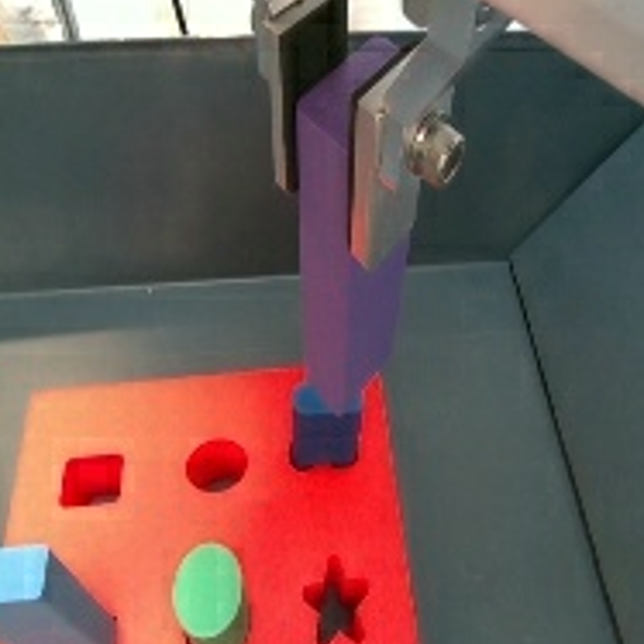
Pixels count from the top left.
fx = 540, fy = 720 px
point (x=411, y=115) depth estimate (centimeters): 11
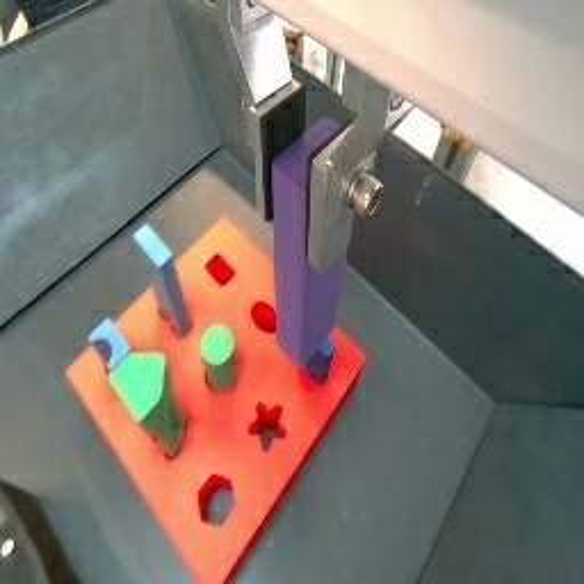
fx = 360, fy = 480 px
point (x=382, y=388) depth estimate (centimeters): 43
